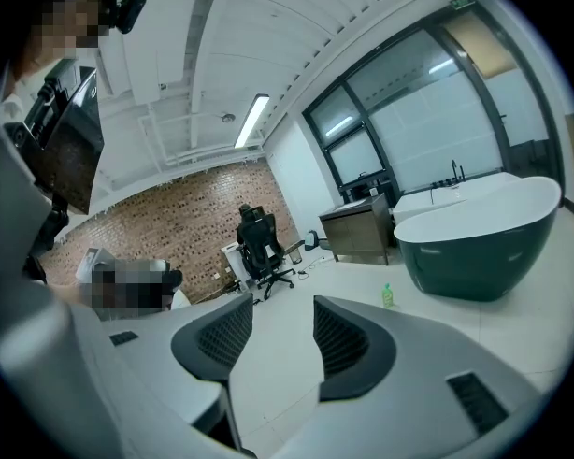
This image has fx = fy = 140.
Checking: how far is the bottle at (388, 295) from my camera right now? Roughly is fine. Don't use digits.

eighty-six centimetres

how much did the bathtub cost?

can't tell from the photo

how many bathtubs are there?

just one

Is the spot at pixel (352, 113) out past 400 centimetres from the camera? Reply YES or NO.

NO

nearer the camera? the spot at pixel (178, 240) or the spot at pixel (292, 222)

the spot at pixel (178, 240)

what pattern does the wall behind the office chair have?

a brick pattern

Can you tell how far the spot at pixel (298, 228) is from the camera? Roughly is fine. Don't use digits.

three hundred thirty-nine centimetres

